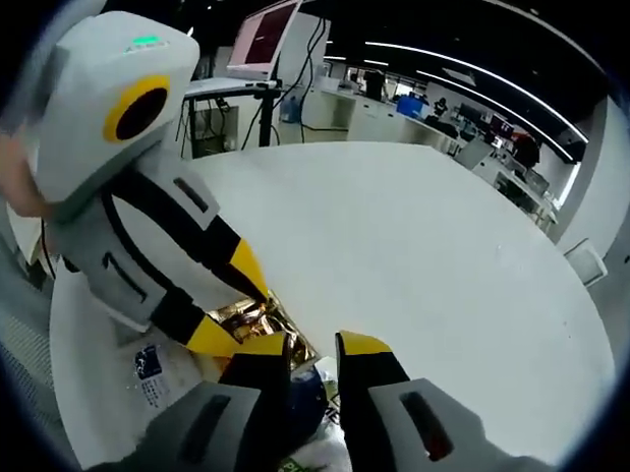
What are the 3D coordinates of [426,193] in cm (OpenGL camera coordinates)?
(22.1, 8.4, -37.9)

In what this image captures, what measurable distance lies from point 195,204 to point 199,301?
0.081m

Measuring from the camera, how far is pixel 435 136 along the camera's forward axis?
2105 mm

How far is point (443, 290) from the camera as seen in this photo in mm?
196

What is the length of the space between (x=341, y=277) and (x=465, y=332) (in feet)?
0.462

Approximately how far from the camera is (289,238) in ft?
0.717

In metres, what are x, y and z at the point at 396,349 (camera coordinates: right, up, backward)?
(0.064, -0.088, -0.143)

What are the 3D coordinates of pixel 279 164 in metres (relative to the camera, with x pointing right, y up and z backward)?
(-0.061, 0.123, -0.352)

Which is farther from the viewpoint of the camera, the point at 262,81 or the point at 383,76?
the point at 383,76

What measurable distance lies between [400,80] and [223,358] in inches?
236.94

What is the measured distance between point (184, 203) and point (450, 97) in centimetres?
588.9

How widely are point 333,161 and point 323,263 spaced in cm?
26.7

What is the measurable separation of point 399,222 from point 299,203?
137mm

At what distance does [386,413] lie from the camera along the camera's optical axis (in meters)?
0.042

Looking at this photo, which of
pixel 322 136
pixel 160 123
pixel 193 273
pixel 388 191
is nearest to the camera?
pixel 160 123

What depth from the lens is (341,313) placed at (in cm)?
16.2

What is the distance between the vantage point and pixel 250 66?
393mm

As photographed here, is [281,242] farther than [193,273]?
Yes

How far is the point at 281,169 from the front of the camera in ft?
1.113

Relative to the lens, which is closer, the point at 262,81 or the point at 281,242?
the point at 281,242

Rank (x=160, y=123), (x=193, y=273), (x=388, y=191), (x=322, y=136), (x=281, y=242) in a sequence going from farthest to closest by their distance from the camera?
(x=322, y=136), (x=388, y=191), (x=281, y=242), (x=193, y=273), (x=160, y=123)

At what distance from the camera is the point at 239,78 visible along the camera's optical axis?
0.413 metres

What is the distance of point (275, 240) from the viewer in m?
0.212
